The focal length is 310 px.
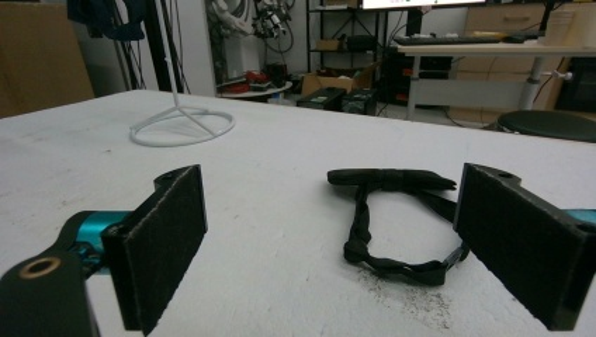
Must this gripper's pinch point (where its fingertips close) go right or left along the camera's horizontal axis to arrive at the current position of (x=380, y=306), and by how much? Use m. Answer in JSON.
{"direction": "right", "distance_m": 0.033}

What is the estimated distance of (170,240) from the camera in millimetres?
70

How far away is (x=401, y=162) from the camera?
0.304 metres

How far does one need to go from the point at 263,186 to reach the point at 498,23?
2.419 metres

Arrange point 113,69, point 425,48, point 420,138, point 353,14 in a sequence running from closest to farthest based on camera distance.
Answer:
point 420,138 → point 425,48 → point 113,69 → point 353,14

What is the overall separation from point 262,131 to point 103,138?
0.208 metres

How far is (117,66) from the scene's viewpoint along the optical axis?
6.712ft

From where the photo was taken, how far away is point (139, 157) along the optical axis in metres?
0.336

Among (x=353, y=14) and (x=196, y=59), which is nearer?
(x=196, y=59)

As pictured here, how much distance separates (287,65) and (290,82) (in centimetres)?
34.1

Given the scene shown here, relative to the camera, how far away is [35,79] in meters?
1.624

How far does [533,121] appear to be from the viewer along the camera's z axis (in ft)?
3.432

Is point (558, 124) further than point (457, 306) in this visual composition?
Yes

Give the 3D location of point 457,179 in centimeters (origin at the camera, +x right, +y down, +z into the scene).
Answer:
(14.1, 1.0, 27.0)

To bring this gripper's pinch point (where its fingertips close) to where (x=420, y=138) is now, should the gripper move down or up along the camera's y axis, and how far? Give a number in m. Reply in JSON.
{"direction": "up", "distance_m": 0.041}

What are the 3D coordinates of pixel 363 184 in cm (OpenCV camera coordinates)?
(5.1, 1.3, 23.9)

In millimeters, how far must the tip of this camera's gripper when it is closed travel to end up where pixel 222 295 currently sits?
95

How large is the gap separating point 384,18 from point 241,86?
1.516 meters

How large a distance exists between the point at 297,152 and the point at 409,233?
6.37 inches

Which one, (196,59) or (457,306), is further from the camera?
(196,59)

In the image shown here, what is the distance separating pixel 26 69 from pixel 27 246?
193.0 cm

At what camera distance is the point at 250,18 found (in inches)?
112.71

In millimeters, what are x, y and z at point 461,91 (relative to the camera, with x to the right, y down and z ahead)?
(915, -425, 1699)

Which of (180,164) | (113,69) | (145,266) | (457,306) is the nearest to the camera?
(145,266)

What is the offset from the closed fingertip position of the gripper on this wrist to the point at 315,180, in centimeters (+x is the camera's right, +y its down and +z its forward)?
(0.7, 0.5, 16.4)

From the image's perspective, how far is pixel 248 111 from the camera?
486 millimetres

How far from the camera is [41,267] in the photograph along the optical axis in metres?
0.052
